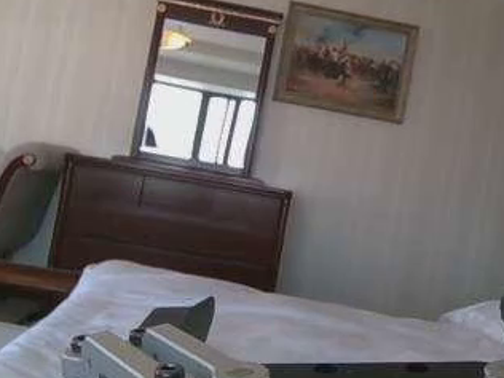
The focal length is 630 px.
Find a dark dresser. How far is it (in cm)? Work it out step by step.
Pixel: (206, 224)
Edges: (59, 209), (283, 233)
Apparent size = sqrt((283 - 59)**2 + (233 - 209)**2) = 225 px
Real size ~ 112.2 cm
Depth = focal length * real size / apparent size = 630 * 112.2 / 225 = 314.2 cm
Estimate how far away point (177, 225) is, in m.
3.182
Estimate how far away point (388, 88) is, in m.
3.787
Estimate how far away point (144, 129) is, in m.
3.582
